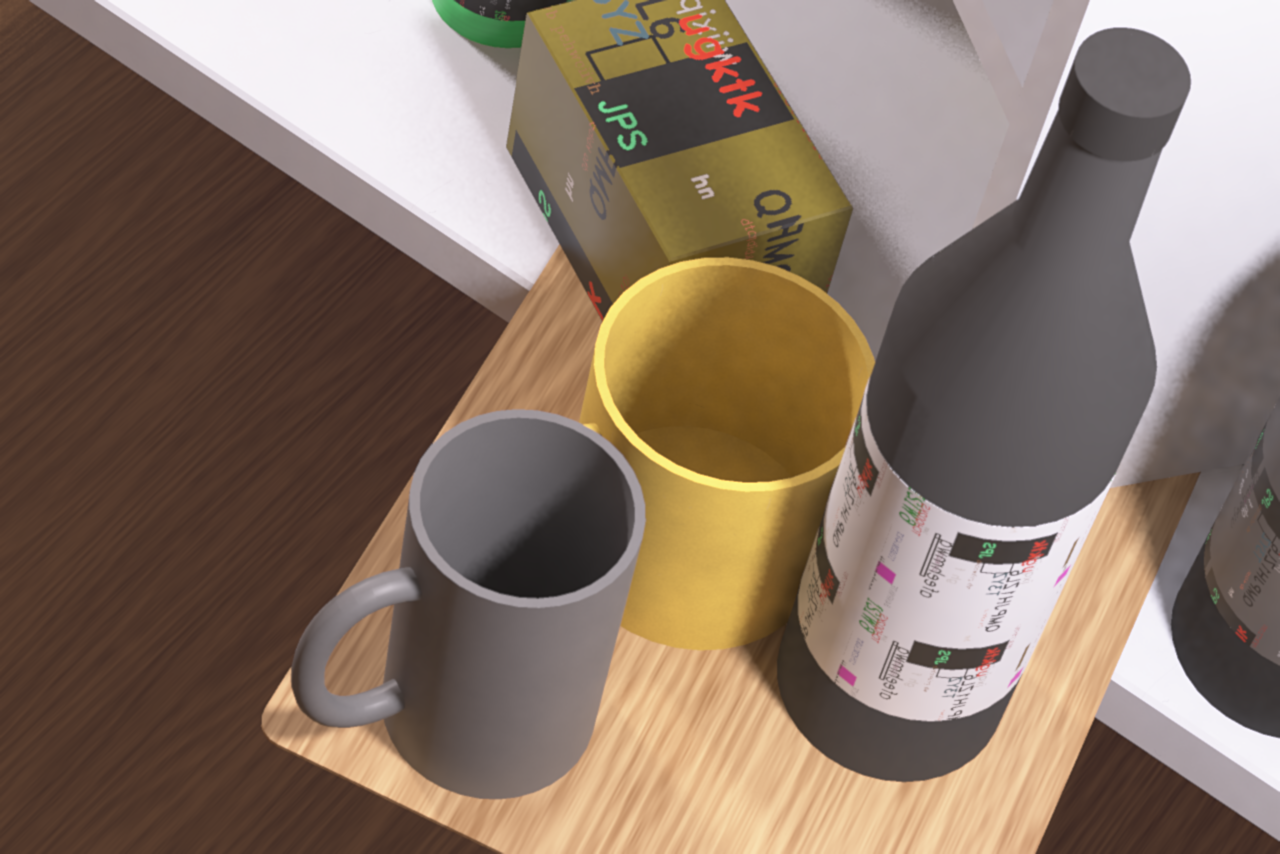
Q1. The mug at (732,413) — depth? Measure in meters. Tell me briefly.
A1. Maybe 1.063 m.

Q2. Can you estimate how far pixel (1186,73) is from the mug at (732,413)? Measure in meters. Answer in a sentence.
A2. They're about 0.306 m apart.

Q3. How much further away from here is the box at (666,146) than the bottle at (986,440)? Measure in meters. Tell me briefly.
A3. 0.195 m.

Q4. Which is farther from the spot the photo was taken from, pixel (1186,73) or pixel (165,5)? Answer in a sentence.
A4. Pixel (165,5) is farther.

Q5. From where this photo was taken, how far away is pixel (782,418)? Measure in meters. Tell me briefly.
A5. Approximately 1.051 m.

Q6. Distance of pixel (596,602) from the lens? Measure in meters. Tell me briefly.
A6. About 0.903 m.

